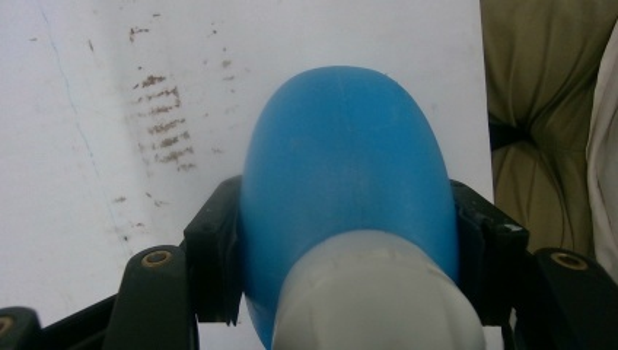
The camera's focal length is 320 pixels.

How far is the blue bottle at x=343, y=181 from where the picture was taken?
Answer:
Its depth is about 8 centimeters.
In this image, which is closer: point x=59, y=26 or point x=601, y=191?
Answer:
Point x=59, y=26 is closest.
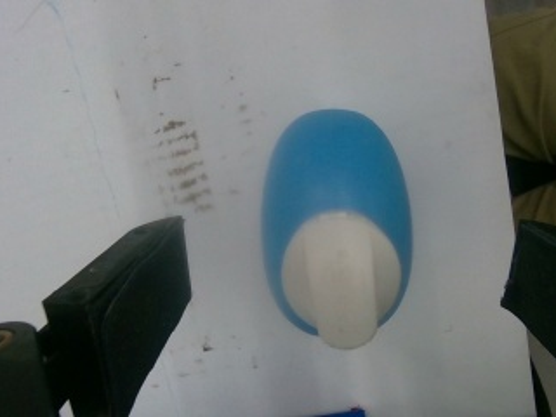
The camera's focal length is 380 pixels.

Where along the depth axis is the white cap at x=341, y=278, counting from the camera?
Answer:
Its depth is about 9 centimeters.
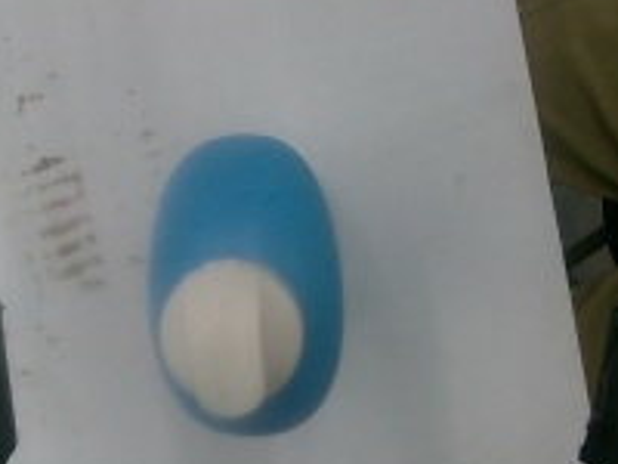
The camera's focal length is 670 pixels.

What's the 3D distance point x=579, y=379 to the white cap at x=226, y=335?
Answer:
25 centimeters
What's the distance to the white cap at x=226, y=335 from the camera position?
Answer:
Somewhere near 14 centimeters.
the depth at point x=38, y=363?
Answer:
34 centimeters or so.
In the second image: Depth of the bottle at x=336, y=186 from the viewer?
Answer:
Close to 11 centimeters.
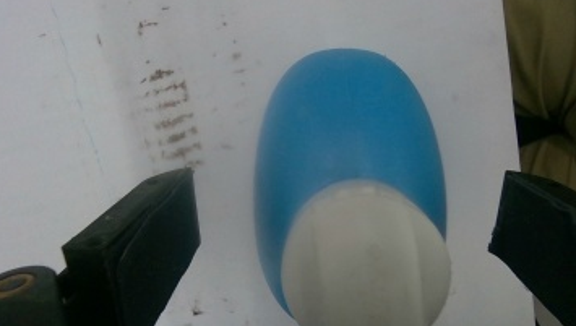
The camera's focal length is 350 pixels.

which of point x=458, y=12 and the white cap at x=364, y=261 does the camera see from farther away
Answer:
Point x=458, y=12 sits farther back.
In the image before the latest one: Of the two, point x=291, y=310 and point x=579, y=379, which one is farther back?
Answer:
I think point x=579, y=379.
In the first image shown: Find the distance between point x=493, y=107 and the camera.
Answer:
Roughly 40 centimeters from the viewpoint.
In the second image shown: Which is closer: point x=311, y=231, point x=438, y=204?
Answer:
Point x=311, y=231 is nearer the lens.
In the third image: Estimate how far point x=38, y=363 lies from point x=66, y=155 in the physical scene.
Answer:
roughly 11 centimeters
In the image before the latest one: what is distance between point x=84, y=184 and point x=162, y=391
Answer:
Around 11 centimeters.
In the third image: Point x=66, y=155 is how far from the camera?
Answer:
It's 34 centimeters away.
